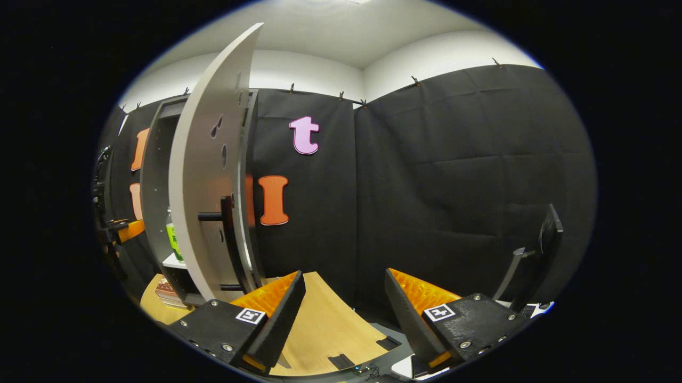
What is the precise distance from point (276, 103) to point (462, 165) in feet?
3.888

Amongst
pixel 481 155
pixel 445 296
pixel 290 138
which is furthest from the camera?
pixel 290 138

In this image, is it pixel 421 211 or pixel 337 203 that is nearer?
pixel 421 211

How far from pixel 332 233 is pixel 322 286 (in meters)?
0.434

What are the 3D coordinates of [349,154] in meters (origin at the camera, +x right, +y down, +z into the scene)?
(0.052, -0.343, 1.231)

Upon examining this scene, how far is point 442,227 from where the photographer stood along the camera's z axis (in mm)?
719

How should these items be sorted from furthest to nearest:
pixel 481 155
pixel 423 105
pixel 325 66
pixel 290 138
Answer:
pixel 325 66 → pixel 290 138 → pixel 423 105 → pixel 481 155

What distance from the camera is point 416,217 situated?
85.2 cm

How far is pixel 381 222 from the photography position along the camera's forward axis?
3.498 ft

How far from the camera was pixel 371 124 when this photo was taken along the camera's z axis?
1.167 m

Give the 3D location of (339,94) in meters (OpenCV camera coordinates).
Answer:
(-0.027, -1.006, 1.265)

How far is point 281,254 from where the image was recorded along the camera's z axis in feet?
3.193

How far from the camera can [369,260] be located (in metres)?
1.143

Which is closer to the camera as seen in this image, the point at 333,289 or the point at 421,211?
the point at 421,211

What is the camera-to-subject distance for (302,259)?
3.423 feet

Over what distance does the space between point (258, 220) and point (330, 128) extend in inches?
33.98

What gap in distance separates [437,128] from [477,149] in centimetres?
26.2

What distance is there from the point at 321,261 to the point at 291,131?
3.352ft

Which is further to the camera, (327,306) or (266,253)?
(266,253)

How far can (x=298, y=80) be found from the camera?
112.9 centimetres

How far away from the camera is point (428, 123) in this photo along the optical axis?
783mm

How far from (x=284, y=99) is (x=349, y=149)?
2.122 ft

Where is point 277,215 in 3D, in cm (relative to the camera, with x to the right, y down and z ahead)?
(-39.0, 13.6, 96.8)
